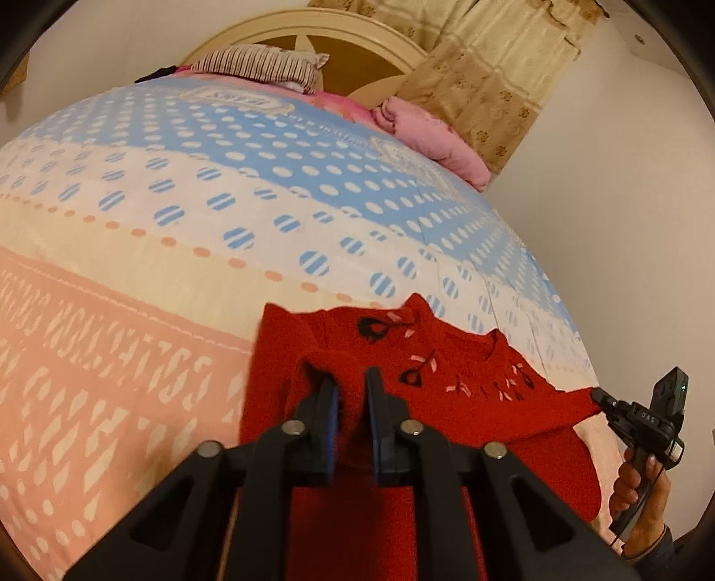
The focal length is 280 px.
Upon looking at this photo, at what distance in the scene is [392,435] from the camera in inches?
2.88

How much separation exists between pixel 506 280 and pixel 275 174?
462 millimetres

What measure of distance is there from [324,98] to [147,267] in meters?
1.237

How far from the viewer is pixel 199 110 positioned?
41.6 centimetres

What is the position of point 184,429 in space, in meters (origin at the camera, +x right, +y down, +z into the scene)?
(-0.092, 0.070, 0.121)

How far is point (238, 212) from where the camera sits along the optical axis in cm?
24.7

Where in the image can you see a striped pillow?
(264,67)

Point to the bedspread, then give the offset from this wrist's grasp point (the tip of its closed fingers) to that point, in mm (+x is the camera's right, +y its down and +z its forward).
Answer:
(224, 215), offset (-121, -121, 105)

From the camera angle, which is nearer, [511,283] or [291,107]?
[511,283]

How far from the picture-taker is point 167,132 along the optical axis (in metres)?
0.301

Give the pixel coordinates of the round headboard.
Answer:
[358, 45]

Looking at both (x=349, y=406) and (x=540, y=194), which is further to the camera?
(x=540, y=194)

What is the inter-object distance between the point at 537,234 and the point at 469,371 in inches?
73.81

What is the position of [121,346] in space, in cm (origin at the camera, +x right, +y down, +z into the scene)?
(-14.2, 2.6, 12.5)

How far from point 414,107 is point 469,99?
37.4 cm

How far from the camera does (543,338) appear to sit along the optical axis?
407 millimetres

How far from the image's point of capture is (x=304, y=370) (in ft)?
0.359

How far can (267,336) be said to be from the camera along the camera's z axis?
0.162m

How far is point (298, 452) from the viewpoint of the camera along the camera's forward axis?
0.068 m

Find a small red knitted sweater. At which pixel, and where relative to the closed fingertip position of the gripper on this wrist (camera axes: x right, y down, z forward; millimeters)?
(452, 380), offset (92, 34, 95)

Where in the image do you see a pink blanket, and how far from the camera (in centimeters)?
[429,134], 94.7 centimeters
